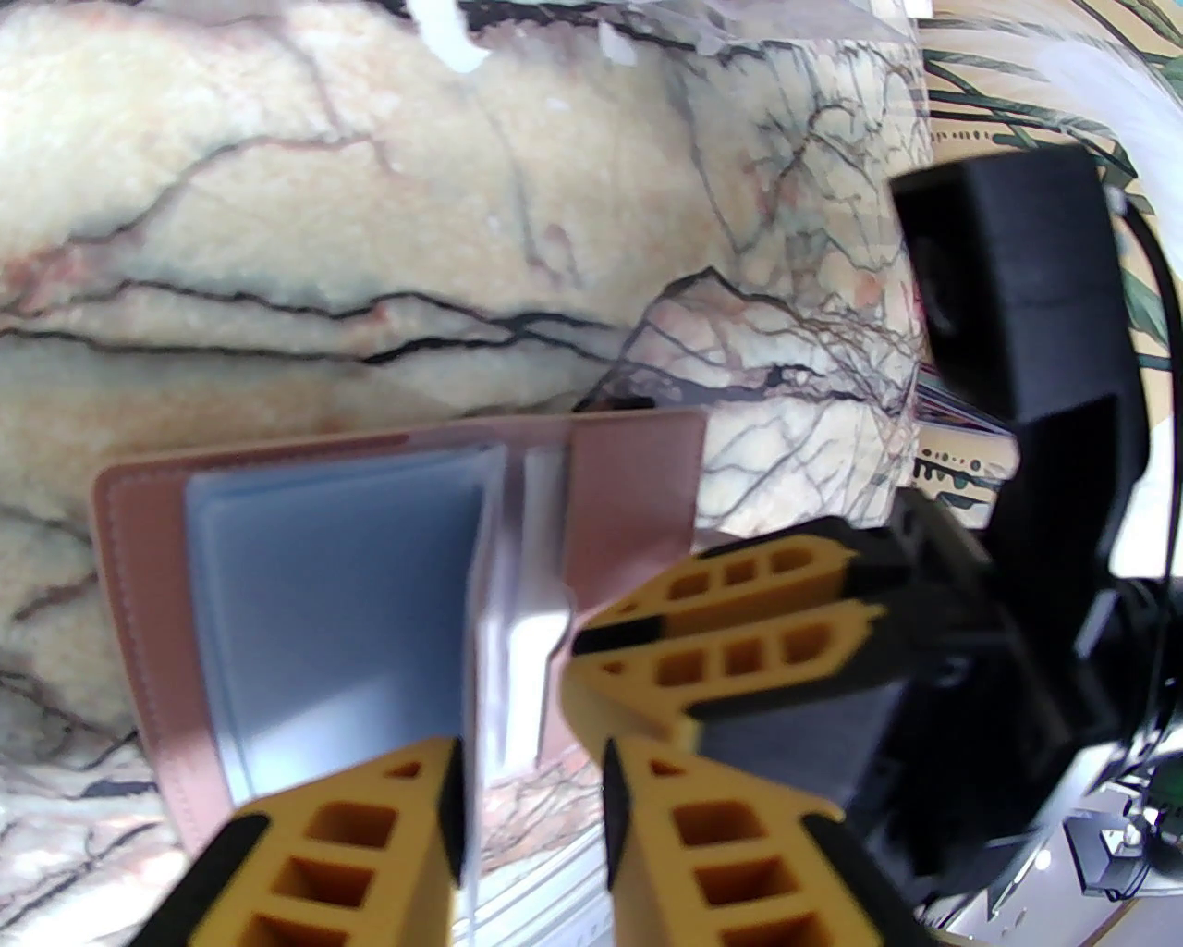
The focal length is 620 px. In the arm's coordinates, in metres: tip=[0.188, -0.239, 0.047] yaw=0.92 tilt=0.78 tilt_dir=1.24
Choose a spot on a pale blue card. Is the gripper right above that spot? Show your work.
Pale blue card: at (343, 601)
Spot straight below the gripper: (390, 659)
Error right in the image ≈ -0.009 m
Error up in the image ≈ 0.016 m
Image right, in the arm's axes = (cos(yaw), sin(yaw)) = (cos(0.92), sin(0.92)) = (0.606, 0.796)
Image up, in the arm's axes = (-sin(yaw), cos(yaw)) = (-0.796, 0.606)
Move = error right · image right + error up · image up = -0.009 · (0.606, 0.796) + 0.016 · (-0.796, 0.606) = (-0.018, 0.003) m
Goal = tip + move = (0.188, -0.239) + (-0.018, 0.003) = (0.170, -0.236) m
Length of the move = √((-0.018)² + 0.003²) = 0.018 m
Lined up (within 0.02 m)? 0.018 < 0.02, so yes
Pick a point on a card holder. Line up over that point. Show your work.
Card holder: at (632, 481)
Spot straight below the gripper: (390, 659)
Error right in the image ≈ 0.077 m
Error up in the image ≈ 0.021 m
Image right, in the arm's axes = (cos(yaw), sin(yaw)) = (cos(0.92), sin(0.92)) = (0.606, 0.796)
Image up, in the arm's axes = (-sin(yaw), cos(yaw)) = (-0.796, 0.606)
Move = error right · image right + error up · image up = 0.077 · (0.606, 0.796) + 0.021 · (-0.796, 0.606) = (0.030, 0.074) m
Goal = tip + move = (0.188, -0.239) + (0.030, 0.074) = (0.218, -0.165) m
Length of the move = √(0.030² + 0.074²) = 0.080 m
Lined up before moving (within 0.02 m)? 0.080 ≥ 0.02, so no
